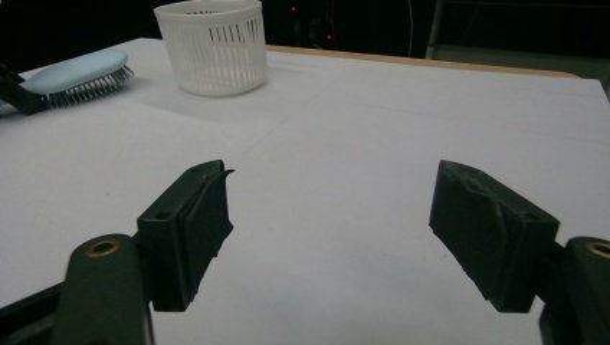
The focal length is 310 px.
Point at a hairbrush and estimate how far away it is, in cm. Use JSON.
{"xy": [72, 71], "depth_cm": 38.8}
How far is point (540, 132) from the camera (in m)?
0.28
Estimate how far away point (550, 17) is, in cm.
120.8
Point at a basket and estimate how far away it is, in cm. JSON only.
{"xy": [213, 49], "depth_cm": 34.1}
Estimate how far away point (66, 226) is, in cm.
21.2
